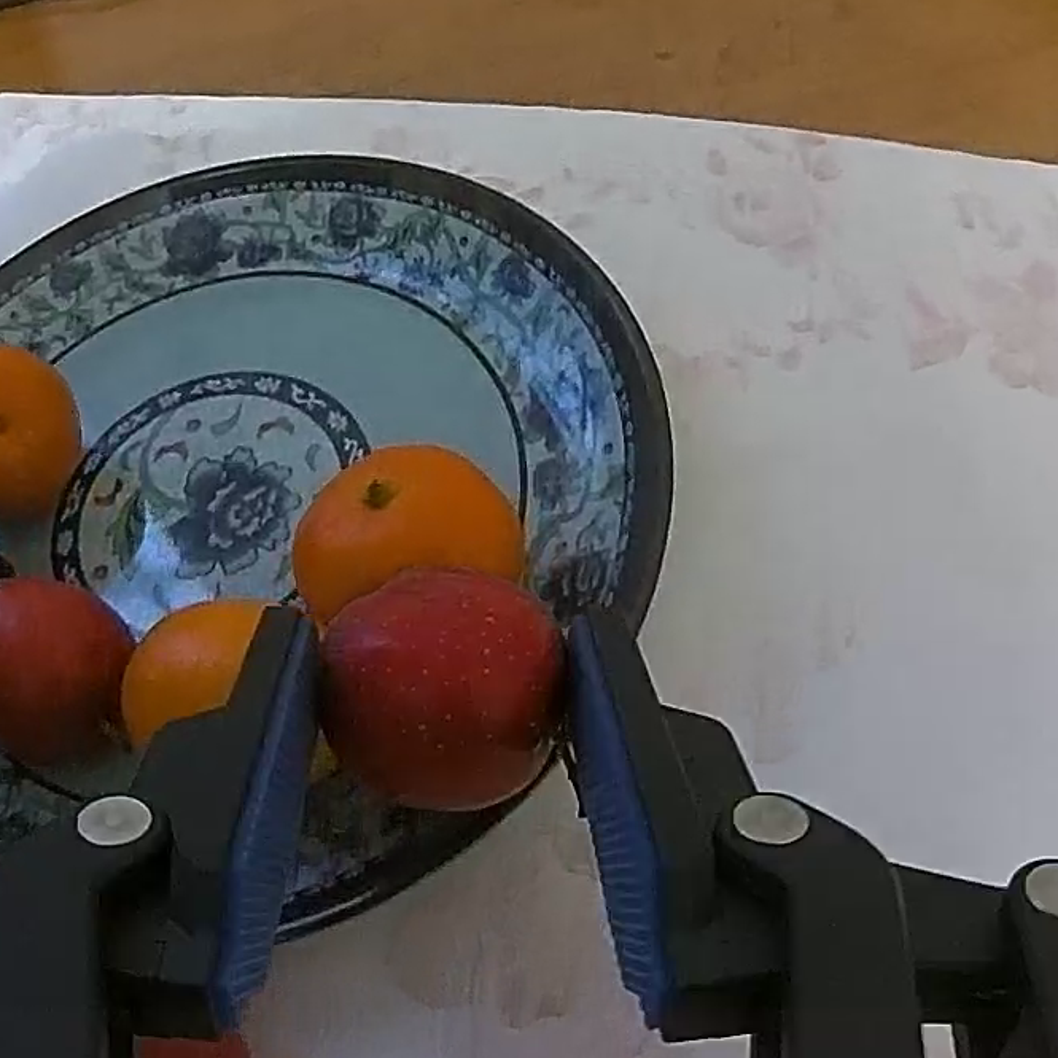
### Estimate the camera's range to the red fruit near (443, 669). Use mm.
106mm

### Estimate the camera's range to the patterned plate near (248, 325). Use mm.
215mm

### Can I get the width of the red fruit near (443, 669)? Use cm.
2.7cm

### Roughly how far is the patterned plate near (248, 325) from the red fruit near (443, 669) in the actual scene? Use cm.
12.6cm

